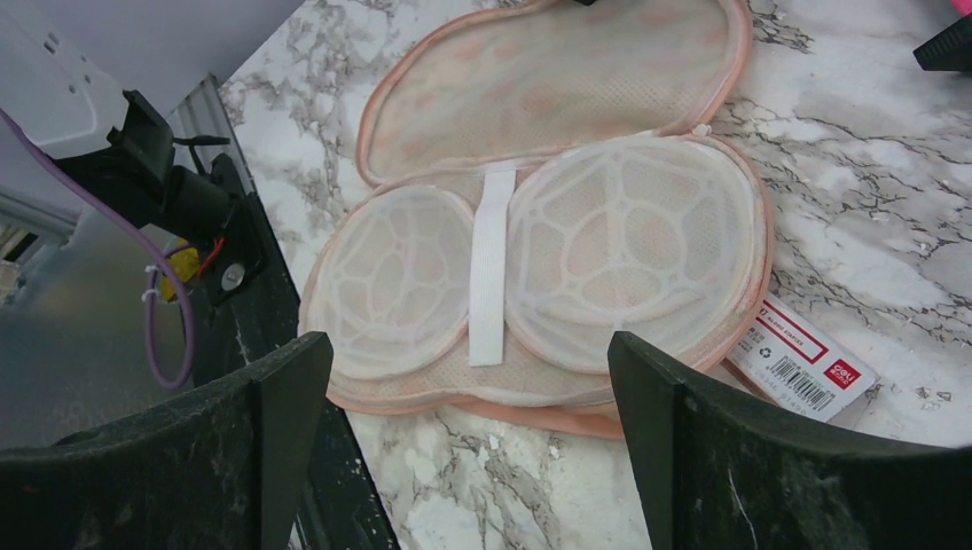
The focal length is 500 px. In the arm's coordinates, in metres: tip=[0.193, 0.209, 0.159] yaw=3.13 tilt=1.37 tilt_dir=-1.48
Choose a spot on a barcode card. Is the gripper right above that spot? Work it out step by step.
Barcode card: pixel (794, 363)
Going straight down, the gripper lands at: (597, 421)
Offset right in the picture ≈ 0.097 m
Offset up in the picture ≈ 0.013 m
Picture right, in the arm's axes = (cos(yaw), sin(yaw)) = (cos(3.13), sin(3.13)) = (-1.000, 0.012)
Picture up, in the arm's axes = (-sin(yaw), cos(yaw)) = (-0.012, -1.000)
Move = offset right · picture right + offset up · picture up = 0.097 · (-1.000, 0.012) + 0.013 · (-0.012, -1.000) = (-0.097, -0.012) m
Target = tip + move = (0.193, 0.209) + (-0.097, -0.012) = (0.096, 0.197) m
Length of the move = √((-0.097)² + (-0.012)²) = 0.098 m
Lined up (within 0.02 m)? 0.098 ≥ 0.02, so no
